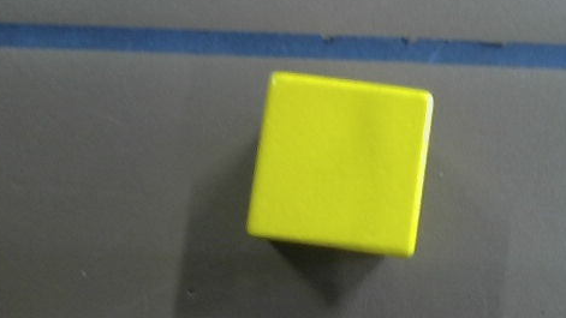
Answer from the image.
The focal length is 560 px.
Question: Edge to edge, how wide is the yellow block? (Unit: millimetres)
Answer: 48

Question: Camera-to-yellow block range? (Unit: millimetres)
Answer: 163

